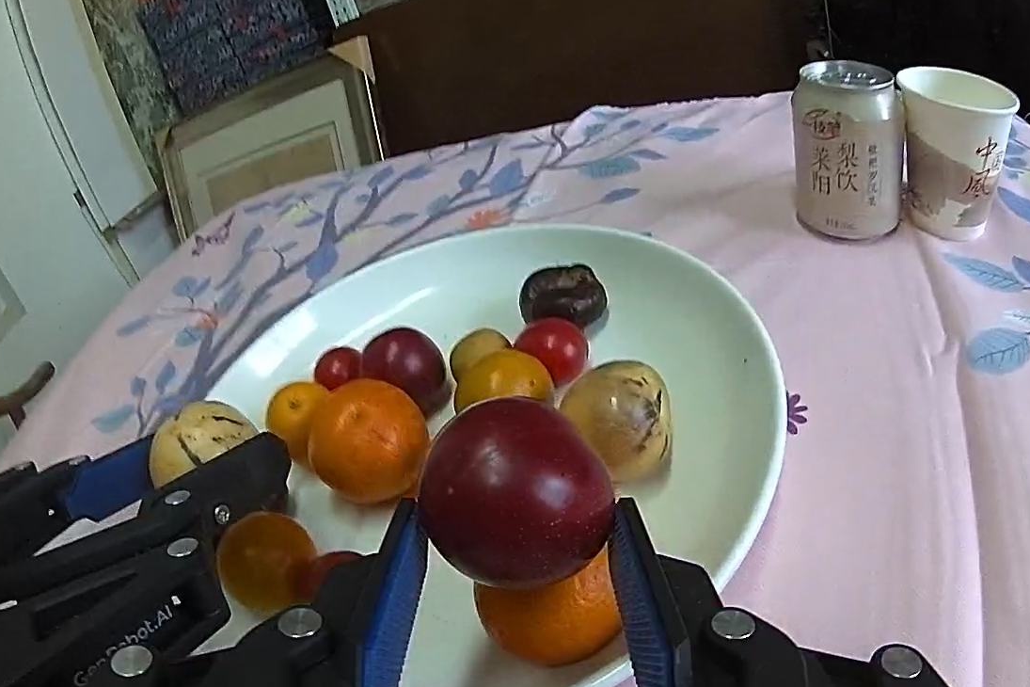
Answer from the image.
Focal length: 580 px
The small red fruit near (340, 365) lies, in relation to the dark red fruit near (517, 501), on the left side of it in the image.
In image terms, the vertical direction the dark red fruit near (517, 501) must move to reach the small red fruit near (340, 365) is up.
